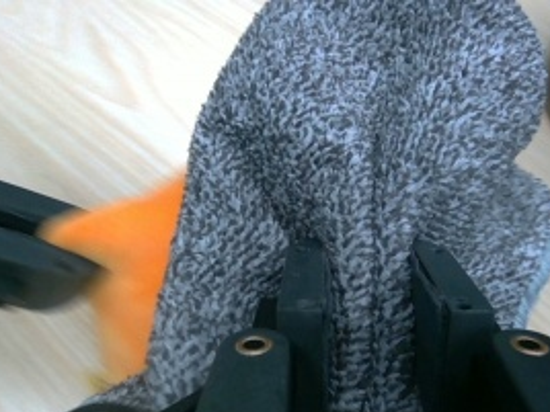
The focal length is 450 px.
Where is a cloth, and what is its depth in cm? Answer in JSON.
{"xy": [382, 134], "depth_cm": 9.9}
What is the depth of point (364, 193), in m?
0.092
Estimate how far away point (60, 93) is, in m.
0.237
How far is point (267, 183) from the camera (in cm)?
10.1
